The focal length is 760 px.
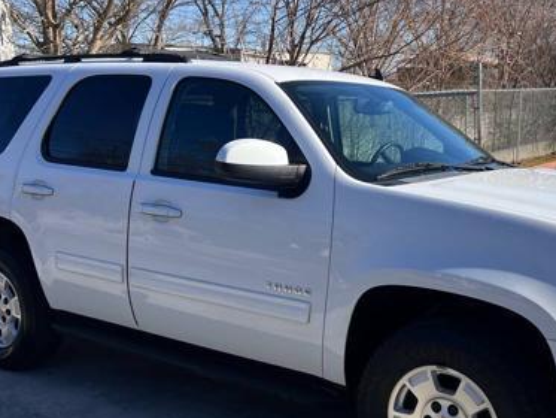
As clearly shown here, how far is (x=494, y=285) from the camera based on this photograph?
2.86 m

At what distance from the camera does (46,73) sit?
4951 millimetres

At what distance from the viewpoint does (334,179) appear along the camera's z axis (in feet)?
11.1

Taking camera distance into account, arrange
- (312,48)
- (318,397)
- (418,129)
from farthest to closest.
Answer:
(312,48), (418,129), (318,397)

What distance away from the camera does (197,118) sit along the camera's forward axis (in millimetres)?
4054

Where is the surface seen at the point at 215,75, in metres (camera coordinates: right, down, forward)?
(-0.32, -0.69, 4.00)

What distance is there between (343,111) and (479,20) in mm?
12837

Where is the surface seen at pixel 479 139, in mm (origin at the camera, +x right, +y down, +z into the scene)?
(4206, -1452, 15667)

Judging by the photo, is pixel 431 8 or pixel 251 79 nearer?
pixel 251 79

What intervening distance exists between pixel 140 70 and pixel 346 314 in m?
1.96

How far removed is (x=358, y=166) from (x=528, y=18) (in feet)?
59.4

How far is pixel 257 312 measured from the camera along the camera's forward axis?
3596 millimetres

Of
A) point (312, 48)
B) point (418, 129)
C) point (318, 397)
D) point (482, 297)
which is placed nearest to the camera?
point (482, 297)

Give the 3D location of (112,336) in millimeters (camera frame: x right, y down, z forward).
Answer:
(-927, 719, 4403)

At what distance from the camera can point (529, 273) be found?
111 inches

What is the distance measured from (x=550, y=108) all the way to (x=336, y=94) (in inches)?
649

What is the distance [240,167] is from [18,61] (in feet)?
8.87

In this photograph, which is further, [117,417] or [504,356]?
[117,417]

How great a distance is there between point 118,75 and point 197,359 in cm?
170

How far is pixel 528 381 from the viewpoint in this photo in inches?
113

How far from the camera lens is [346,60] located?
1389 centimetres

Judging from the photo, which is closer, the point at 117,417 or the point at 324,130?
the point at 324,130

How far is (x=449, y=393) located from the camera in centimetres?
308
